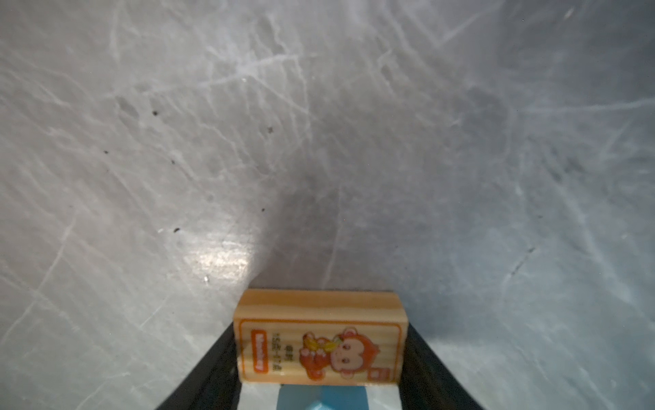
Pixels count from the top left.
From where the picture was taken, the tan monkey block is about 3.1 in away.
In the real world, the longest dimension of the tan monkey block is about 2.3 in.
